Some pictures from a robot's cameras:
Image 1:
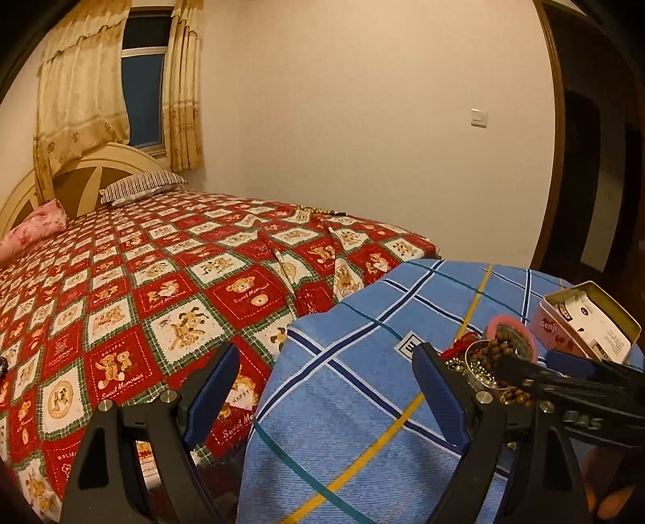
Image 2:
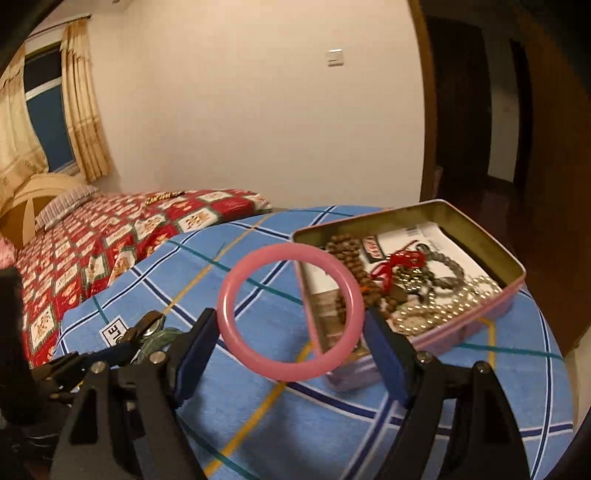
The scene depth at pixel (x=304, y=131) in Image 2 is 1.144 meters.
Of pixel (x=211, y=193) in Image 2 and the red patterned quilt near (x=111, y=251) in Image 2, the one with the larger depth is pixel (x=211, y=193) in Image 2.
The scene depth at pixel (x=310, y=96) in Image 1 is 1.378 meters.
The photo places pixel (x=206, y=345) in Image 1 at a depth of 0.226 meters.
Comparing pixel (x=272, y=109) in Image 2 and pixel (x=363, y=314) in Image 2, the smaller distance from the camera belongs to pixel (x=363, y=314) in Image 2.
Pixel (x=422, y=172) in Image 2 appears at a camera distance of 0.993 meters.
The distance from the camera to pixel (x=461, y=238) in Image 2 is 0.209 meters.
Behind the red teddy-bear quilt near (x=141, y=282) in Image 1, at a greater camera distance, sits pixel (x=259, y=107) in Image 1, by 1.336 meters.
